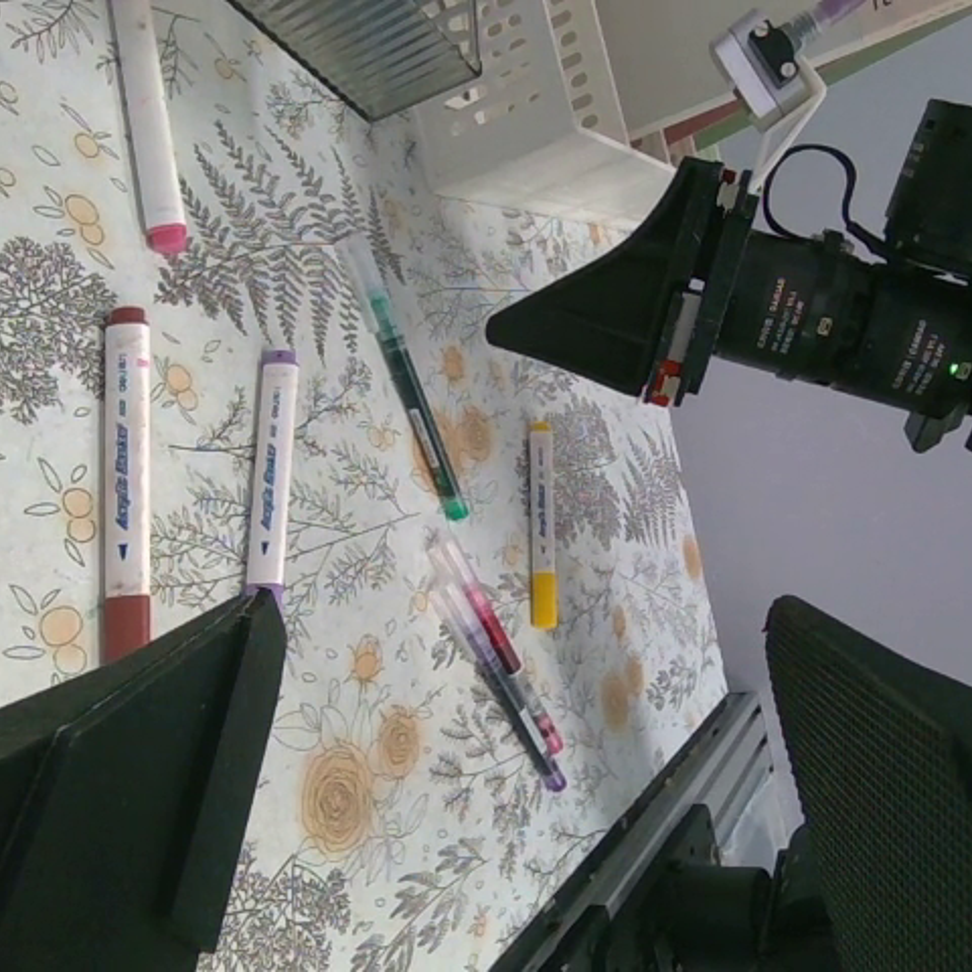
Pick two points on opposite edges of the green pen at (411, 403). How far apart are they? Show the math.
True size ~ 14.2 cm
Opposite edges: (349, 236), (455, 519)
Size in pixels = sqrt((455 - 349)**2 + (519 - 236)**2) = 302 px
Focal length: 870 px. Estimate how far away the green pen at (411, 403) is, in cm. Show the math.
Depth = focal length * true size / size in pixels = 870 * 14.2 / 302 = 40.9 cm
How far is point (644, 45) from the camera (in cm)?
50.7
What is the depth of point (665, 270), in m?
0.368
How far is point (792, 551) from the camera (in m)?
0.804
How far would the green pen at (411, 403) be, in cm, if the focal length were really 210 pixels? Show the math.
Depth = focal length * true size / size in pixels = 210 * 14.2 / 302 = 9.9 cm
